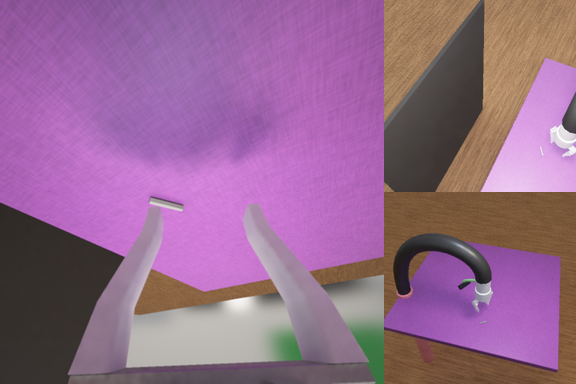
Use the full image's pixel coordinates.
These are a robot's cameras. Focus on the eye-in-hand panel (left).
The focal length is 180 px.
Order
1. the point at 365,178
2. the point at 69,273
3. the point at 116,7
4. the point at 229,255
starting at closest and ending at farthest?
the point at 116,7 → the point at 365,178 → the point at 229,255 → the point at 69,273

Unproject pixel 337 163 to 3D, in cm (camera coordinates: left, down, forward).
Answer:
(-13.8, -2.7, 16.7)

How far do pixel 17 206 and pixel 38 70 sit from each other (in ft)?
0.535

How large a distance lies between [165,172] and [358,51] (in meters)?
0.153

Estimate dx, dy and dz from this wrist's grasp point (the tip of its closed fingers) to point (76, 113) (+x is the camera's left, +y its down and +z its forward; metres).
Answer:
(0.090, -0.072, -0.005)

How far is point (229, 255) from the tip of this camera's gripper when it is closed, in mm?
216

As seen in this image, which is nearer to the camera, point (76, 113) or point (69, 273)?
point (76, 113)

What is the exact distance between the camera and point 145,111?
0.125m

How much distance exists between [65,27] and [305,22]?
0.127 m

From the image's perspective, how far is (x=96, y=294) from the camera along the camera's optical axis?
585 mm

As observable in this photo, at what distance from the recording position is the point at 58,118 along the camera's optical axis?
0.415 ft

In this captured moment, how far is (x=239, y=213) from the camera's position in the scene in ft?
0.720

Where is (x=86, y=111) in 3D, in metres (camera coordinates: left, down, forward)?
(0.075, -0.057, 0.124)

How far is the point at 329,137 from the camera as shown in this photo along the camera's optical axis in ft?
0.478

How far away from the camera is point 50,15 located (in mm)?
89

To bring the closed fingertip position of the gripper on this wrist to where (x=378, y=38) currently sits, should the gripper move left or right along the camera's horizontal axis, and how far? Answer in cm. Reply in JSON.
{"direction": "right", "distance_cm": 9.8}

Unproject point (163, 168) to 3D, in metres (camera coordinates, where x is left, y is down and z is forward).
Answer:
(0.026, -0.022, 0.163)

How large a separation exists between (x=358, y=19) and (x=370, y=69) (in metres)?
0.033

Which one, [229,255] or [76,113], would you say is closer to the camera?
[76,113]

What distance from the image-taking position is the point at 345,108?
0.422ft

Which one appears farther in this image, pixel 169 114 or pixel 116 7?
pixel 169 114

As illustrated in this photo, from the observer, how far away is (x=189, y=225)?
238 mm

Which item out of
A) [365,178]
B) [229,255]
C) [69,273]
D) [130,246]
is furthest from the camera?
[69,273]

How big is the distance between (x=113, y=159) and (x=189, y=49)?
0.101 metres

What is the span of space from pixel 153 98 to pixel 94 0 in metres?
0.050

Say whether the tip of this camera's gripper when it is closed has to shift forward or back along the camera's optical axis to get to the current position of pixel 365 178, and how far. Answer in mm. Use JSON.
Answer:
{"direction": "forward", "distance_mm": 53}

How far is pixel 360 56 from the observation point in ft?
0.348
